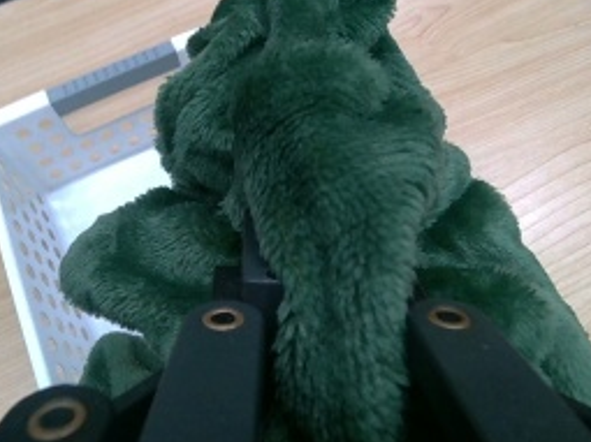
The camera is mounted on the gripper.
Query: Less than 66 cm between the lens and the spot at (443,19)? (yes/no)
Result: Yes.
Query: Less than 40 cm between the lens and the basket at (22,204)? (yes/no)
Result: Yes.
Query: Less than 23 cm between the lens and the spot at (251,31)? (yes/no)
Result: Yes.
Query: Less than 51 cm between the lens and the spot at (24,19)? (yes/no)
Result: Yes.
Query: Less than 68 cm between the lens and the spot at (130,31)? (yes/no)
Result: Yes.
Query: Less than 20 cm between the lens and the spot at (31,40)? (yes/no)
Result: No.
